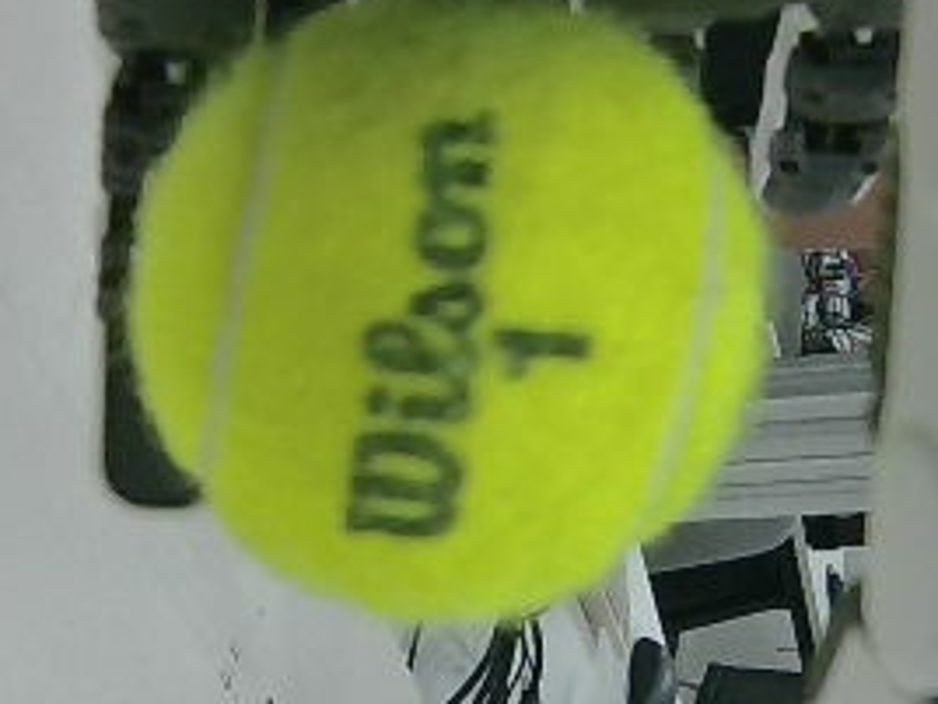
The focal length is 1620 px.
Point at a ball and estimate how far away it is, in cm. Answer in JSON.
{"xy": [449, 306], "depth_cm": 10.7}
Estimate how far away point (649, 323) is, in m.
0.11
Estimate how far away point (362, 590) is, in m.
0.12
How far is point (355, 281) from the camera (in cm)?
10.9
